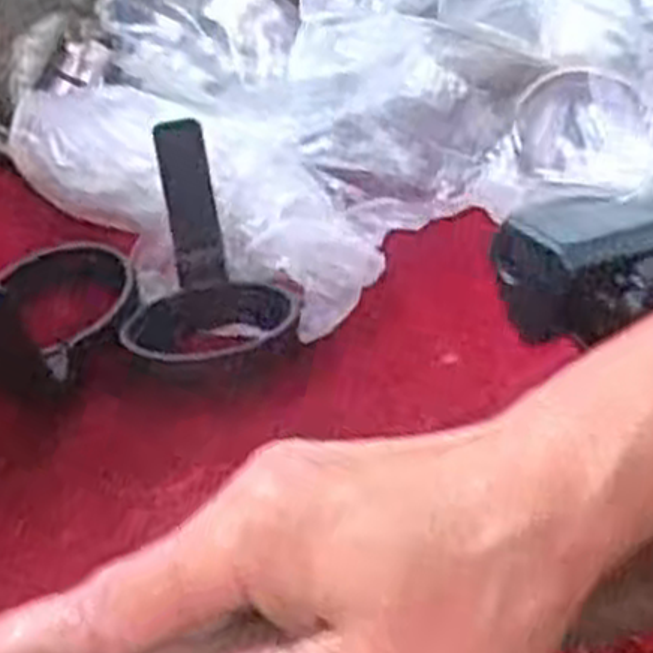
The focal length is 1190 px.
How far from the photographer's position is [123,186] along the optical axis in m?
0.56

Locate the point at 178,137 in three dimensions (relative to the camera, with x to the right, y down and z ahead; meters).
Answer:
(-0.067, -0.087, 0.546)

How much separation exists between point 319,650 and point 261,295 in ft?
0.96

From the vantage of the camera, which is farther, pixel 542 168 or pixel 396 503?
pixel 542 168

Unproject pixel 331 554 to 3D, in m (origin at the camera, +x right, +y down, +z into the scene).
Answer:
(0.001, 0.045, 0.238)

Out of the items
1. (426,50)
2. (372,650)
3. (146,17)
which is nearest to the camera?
(372,650)

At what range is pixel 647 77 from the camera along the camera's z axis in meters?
0.59

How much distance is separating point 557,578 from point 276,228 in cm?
32.2

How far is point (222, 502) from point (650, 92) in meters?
0.42

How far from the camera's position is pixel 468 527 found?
24.1cm

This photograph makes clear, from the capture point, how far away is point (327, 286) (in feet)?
1.65

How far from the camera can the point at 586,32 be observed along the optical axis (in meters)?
0.61

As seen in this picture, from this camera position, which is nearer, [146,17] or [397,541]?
[397,541]

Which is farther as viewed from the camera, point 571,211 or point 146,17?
point 146,17

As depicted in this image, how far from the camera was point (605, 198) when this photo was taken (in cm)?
55.2

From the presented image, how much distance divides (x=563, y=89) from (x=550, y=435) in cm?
39.9

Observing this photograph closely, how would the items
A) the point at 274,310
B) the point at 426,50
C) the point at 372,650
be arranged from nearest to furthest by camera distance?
the point at 372,650, the point at 274,310, the point at 426,50

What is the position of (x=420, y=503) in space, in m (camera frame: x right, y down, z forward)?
(0.019, 0.036, 0.246)

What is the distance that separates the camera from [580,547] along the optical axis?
0.806 ft

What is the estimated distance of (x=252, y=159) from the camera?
0.58m

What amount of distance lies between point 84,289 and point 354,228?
128 millimetres

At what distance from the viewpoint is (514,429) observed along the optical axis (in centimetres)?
26.2
